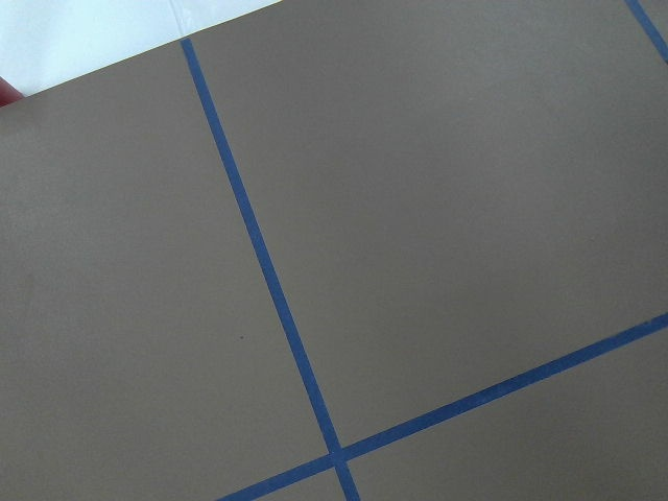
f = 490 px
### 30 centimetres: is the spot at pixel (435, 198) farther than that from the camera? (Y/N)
Y

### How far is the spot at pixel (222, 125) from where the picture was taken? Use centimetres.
43.9 centimetres

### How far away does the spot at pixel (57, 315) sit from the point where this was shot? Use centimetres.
40.6 centimetres

